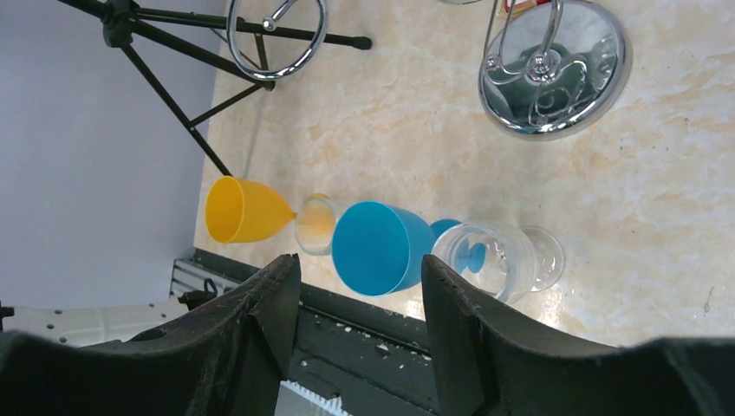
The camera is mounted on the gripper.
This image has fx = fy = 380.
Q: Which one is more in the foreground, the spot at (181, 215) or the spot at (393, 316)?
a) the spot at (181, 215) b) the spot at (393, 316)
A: b
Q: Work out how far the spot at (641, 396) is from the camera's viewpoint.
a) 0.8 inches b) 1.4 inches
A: b
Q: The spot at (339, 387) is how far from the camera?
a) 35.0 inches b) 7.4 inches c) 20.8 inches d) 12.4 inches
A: c
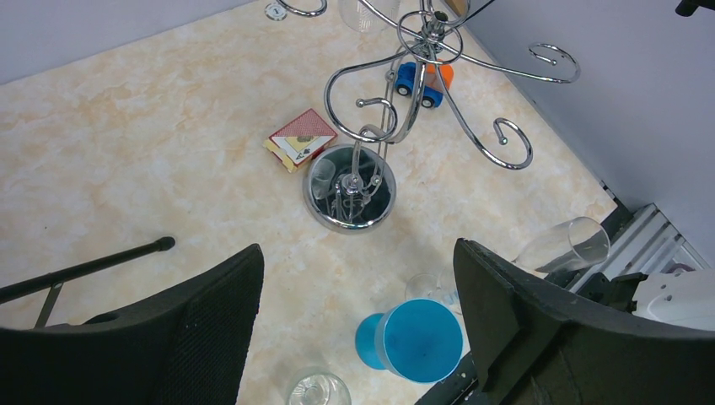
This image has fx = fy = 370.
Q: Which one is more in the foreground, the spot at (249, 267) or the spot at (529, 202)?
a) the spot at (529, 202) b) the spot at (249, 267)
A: b
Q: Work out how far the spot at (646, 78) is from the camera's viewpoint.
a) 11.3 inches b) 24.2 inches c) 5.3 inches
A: b
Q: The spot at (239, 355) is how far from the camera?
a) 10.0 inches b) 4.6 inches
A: b
